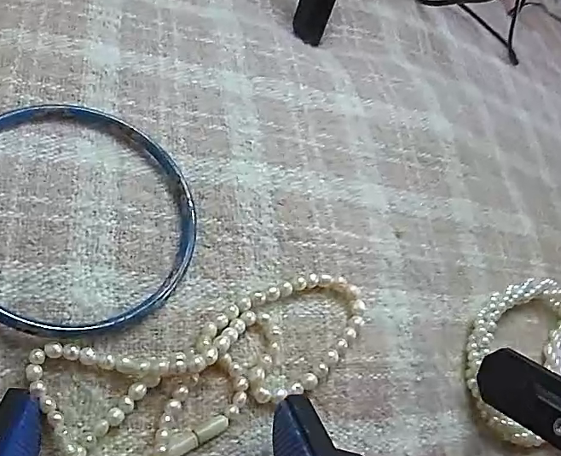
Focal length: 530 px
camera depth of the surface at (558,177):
10.8 inches
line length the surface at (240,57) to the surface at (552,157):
7.9 inches
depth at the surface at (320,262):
6.2 inches
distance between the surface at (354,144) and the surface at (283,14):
2.7 inches
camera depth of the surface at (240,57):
7.4 inches
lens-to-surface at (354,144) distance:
7.5 inches
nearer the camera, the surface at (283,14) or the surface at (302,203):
the surface at (302,203)
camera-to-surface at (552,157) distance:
11.1 inches
